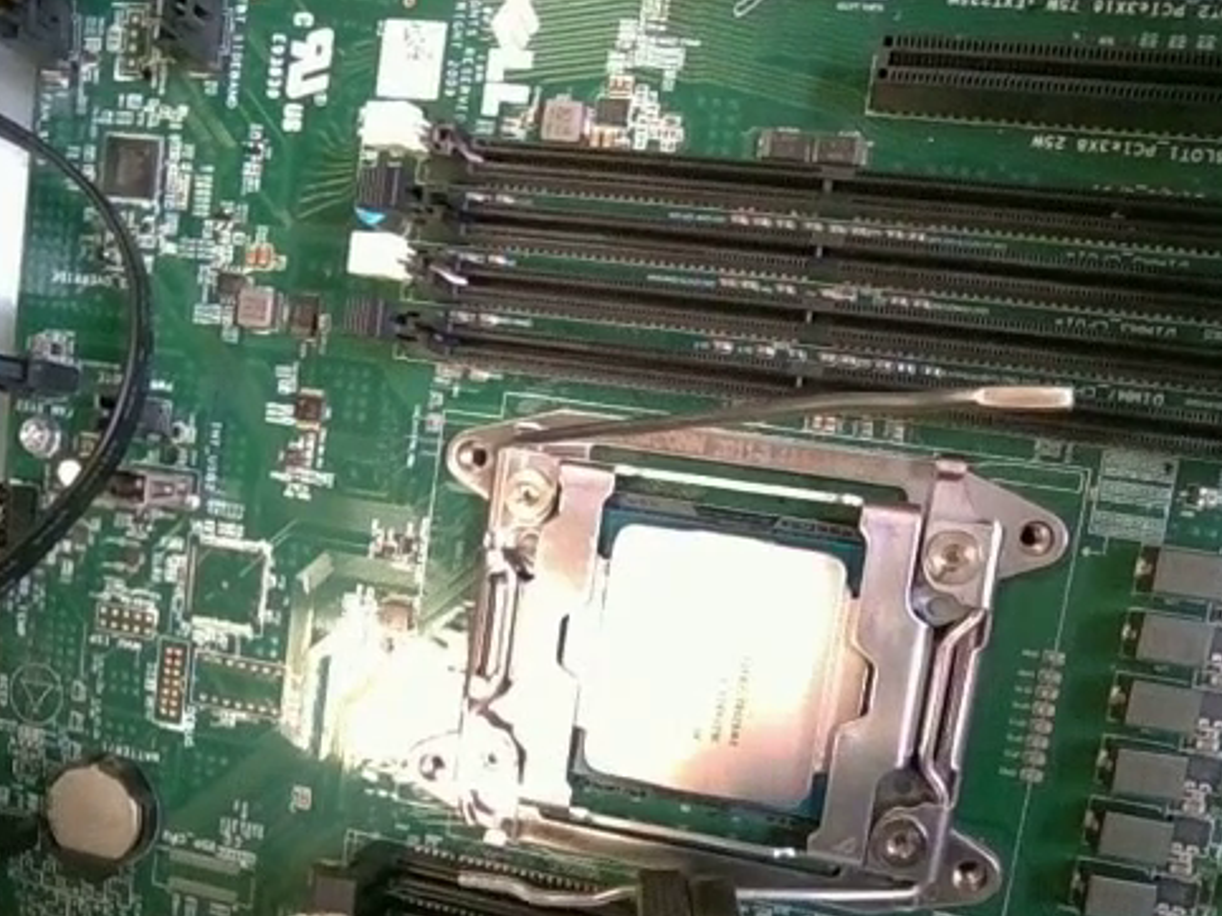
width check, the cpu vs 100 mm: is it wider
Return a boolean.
False
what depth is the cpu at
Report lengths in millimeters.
162
